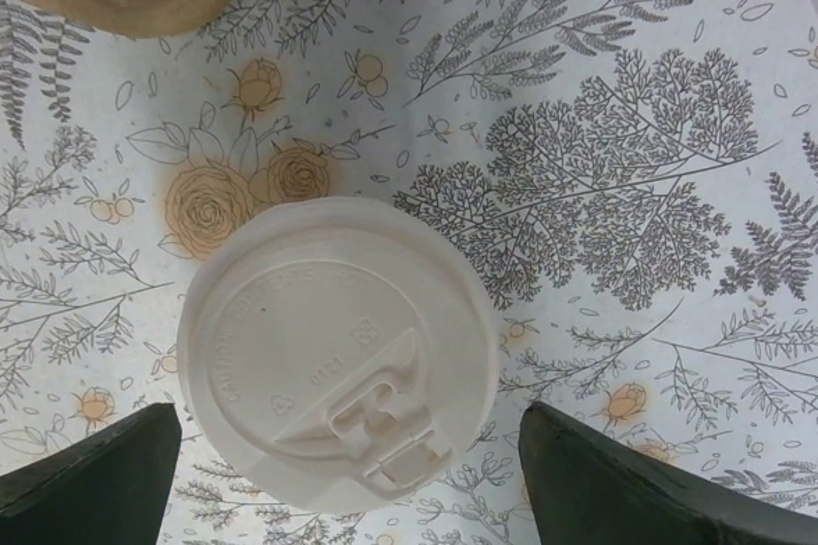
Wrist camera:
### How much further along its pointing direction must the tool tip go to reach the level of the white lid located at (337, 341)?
18 mm

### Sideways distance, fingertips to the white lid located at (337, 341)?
left: 2 mm

